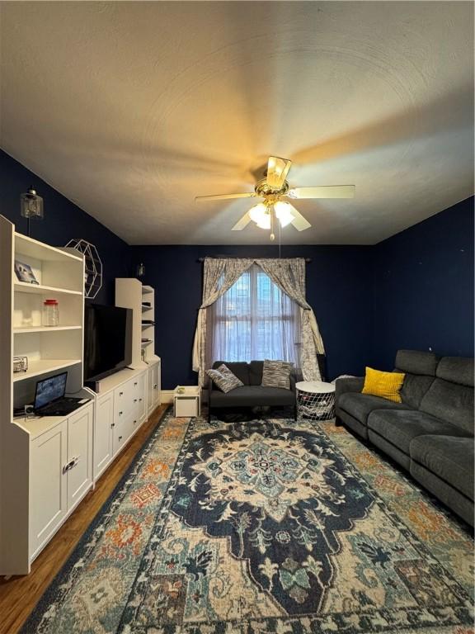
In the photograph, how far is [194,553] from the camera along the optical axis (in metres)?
1.58

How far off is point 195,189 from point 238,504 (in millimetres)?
2742

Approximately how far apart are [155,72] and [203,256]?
3.21 metres

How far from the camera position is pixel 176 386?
4.52 metres

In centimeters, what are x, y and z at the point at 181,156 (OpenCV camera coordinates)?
(-43, -123, 198)

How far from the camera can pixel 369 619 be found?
1.25 meters

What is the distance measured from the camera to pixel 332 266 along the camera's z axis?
4598 millimetres

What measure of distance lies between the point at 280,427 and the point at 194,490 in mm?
1554

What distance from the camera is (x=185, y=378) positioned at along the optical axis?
14.8 feet

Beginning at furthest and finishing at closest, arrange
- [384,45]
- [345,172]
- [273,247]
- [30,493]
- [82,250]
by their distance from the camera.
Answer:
[273,247] > [82,250] > [345,172] > [30,493] > [384,45]

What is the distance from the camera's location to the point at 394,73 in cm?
133

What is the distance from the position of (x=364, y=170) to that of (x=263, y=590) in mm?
2973

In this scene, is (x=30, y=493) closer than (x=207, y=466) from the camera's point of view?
Yes

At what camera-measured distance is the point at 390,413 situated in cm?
269

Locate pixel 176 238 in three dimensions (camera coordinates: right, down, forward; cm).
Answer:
(-96, -124, 411)

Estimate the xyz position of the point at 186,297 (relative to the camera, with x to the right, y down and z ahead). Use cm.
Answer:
(-89, -34, 454)

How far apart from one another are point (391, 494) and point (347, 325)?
2.90 metres

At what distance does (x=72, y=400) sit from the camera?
2035mm

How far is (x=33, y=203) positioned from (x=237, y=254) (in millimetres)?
3016

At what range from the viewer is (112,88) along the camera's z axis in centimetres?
140

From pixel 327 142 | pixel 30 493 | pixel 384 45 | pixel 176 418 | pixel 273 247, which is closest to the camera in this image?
pixel 384 45

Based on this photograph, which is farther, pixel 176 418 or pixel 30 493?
pixel 176 418

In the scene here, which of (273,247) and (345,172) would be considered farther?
(273,247)
